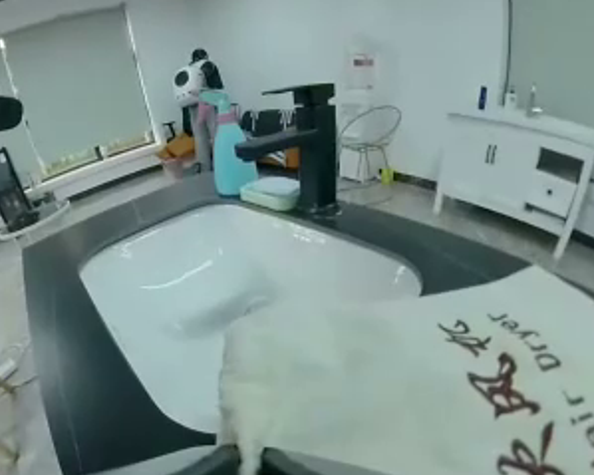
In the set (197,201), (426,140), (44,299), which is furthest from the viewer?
(426,140)

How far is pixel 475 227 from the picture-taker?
2.07 meters

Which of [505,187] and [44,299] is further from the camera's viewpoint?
[505,187]

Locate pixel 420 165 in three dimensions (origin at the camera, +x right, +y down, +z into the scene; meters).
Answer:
(1.121, -0.671, 2.765)

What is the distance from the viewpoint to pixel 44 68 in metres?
3.11

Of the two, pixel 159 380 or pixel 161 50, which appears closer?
pixel 159 380

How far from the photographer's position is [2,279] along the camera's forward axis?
197.8 centimetres

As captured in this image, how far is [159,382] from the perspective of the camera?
21.1cm

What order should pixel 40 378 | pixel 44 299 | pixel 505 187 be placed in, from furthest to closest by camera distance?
1. pixel 505 187
2. pixel 44 299
3. pixel 40 378

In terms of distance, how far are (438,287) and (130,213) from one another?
1.827ft

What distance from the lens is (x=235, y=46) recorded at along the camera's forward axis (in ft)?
12.72

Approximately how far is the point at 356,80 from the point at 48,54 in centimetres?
392.8

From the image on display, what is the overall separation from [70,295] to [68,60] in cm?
481.7

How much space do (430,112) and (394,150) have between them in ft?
1.61

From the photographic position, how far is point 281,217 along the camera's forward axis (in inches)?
18.63

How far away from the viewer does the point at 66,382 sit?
0.622 feet

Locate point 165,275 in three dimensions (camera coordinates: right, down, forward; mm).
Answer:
(-182, 48, 393)

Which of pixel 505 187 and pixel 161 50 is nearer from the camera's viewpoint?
pixel 505 187

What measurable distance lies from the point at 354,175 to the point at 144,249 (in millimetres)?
2700

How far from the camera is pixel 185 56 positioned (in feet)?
14.08

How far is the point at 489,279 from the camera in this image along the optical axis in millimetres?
303

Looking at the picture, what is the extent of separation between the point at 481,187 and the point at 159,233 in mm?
2164

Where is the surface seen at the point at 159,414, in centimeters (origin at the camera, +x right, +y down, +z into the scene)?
(-9.4, 12.1, 17.0)
